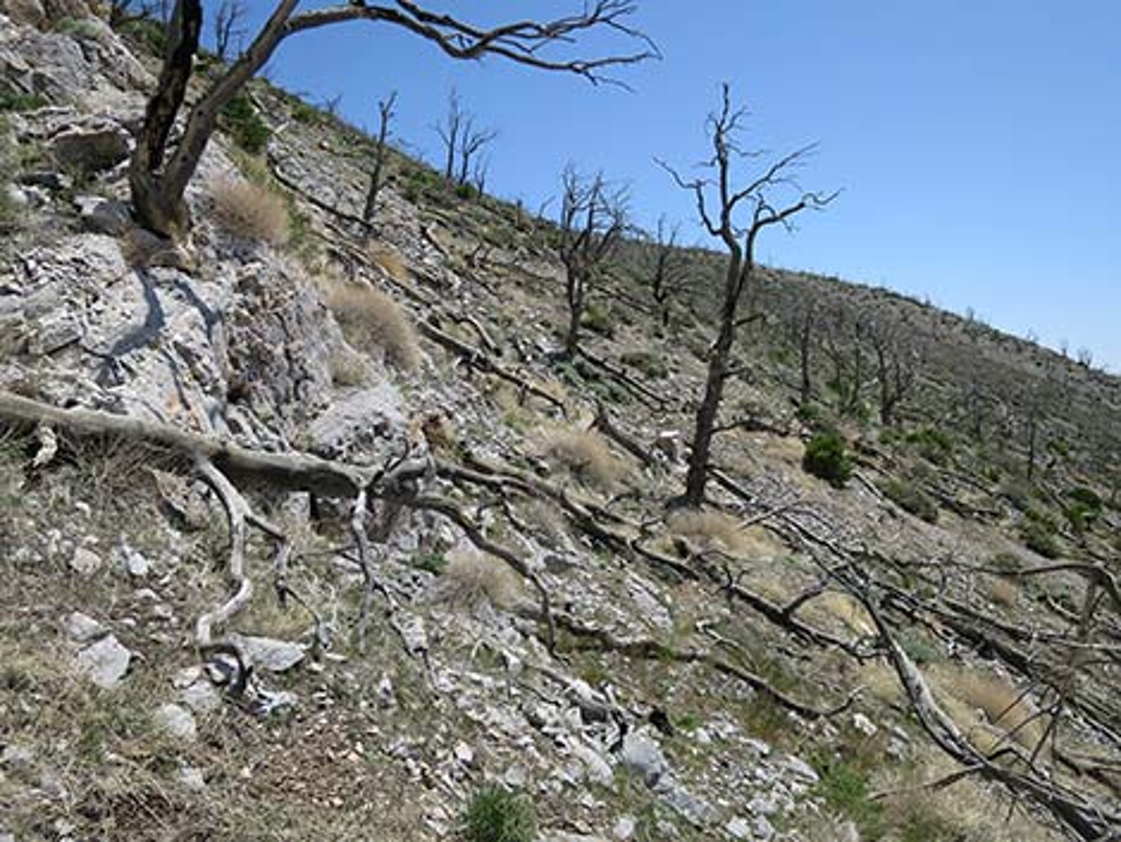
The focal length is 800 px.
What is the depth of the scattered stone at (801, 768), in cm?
646.1
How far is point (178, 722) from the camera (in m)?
3.19
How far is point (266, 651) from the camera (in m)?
3.90
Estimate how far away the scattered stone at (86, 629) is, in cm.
343.4
